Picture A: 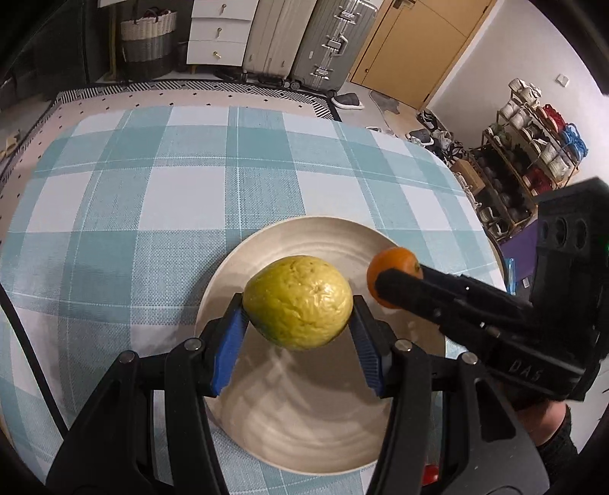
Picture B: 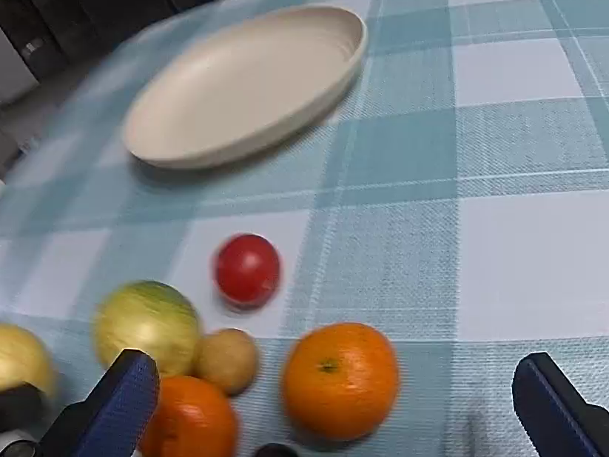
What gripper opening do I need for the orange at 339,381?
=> 0.038 m.
